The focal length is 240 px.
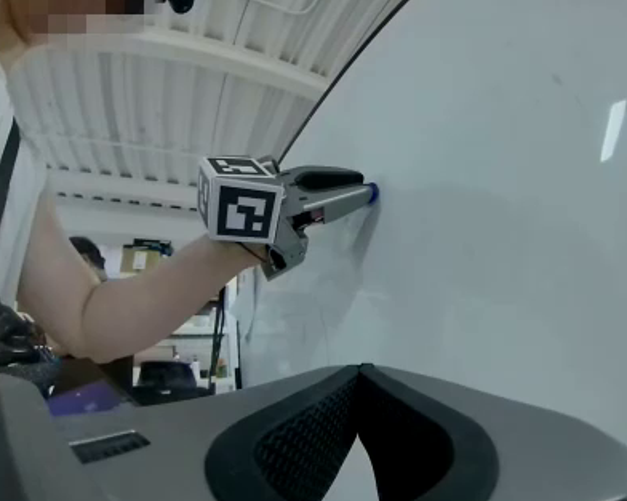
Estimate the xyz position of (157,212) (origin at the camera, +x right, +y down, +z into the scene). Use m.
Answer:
(-1.943, -0.449, 2.826)

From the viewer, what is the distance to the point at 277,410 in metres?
0.081

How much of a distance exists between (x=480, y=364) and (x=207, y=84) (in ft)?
6.992

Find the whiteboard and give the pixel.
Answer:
[619, 234]

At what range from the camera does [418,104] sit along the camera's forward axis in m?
0.274

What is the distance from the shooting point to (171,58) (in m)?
1.201

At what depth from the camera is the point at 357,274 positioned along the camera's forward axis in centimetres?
34.3

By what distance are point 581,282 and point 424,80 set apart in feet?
1.019

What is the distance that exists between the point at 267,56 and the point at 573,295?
195.6cm

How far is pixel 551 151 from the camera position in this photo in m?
0.131

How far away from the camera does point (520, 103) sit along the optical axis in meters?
0.153

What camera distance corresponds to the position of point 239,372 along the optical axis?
874 mm

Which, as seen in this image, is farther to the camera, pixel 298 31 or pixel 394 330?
pixel 298 31

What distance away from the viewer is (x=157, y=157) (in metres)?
2.147

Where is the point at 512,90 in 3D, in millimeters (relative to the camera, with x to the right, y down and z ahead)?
(191, -162, 159)

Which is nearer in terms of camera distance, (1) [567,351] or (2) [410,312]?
(1) [567,351]

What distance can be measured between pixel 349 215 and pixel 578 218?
303 mm

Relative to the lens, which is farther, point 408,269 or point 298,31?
point 298,31
